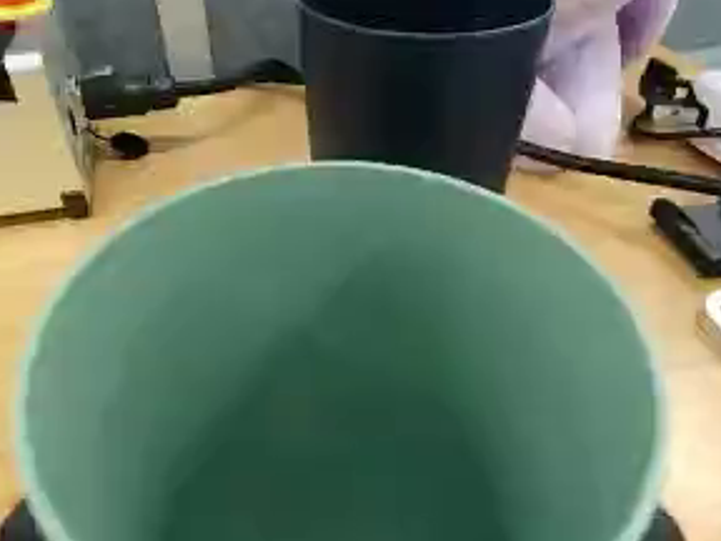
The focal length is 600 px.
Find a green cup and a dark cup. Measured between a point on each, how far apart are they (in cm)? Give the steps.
Green cup: pixel (341, 407), depth ≈ 15.5 cm
Dark cup: pixel (419, 51), depth ≈ 17.3 cm
Difference in the image plane ≈ 10.2 cm
Depth difference = 17.3 − 15.5 = 1.8 cm
Total distance = √(difference in the image plane² + depth difference²) = √(10.2² + 1.8²) = 10.4 cm
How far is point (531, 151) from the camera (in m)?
0.415
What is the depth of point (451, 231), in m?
0.116
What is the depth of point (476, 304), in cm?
12.1
